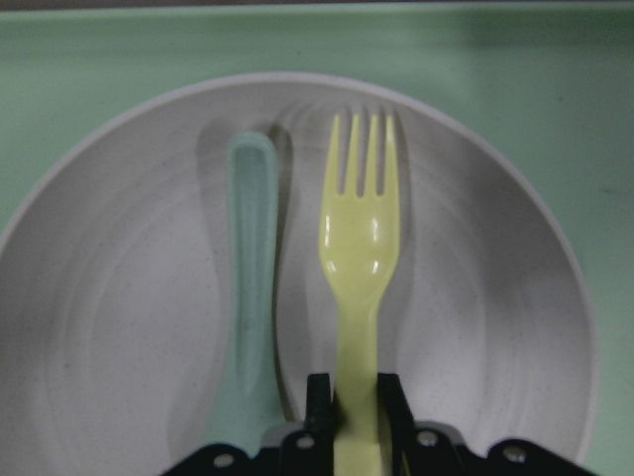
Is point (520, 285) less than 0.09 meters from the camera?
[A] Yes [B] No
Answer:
B
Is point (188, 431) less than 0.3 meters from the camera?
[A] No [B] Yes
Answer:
B
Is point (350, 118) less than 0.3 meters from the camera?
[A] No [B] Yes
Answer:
B
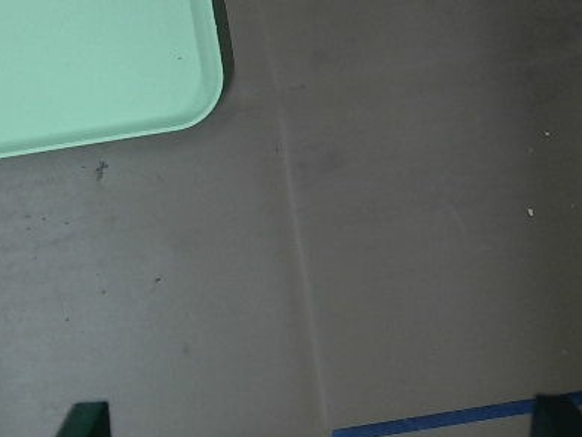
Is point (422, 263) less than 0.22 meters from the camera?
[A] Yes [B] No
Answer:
B
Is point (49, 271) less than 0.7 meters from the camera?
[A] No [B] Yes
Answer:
B
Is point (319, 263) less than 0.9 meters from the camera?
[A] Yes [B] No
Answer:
A
